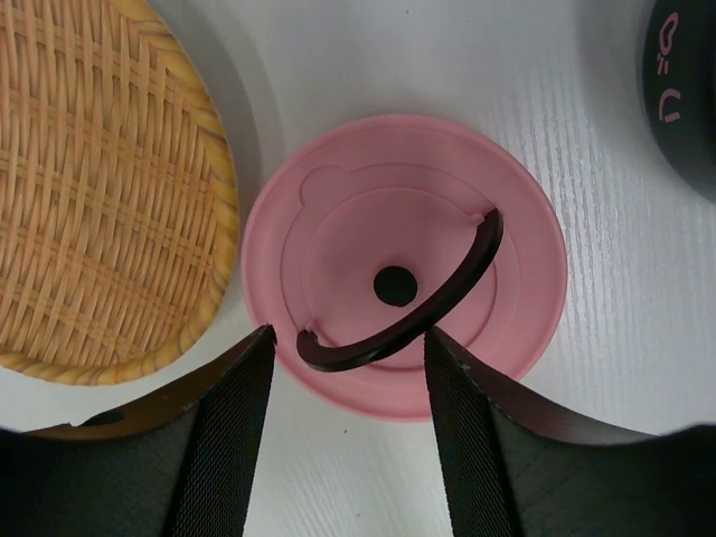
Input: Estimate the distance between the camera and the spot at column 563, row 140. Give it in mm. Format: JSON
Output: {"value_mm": 154}
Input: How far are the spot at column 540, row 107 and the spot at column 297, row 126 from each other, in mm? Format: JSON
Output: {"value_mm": 88}
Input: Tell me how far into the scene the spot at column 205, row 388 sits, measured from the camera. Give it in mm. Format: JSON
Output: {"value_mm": 89}
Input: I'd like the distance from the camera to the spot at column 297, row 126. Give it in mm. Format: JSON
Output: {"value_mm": 166}
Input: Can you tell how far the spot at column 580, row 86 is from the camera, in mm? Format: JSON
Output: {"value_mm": 148}
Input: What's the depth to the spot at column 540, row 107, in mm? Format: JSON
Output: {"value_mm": 152}
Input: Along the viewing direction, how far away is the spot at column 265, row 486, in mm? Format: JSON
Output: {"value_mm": 231}
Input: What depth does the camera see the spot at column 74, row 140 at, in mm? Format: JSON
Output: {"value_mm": 171}
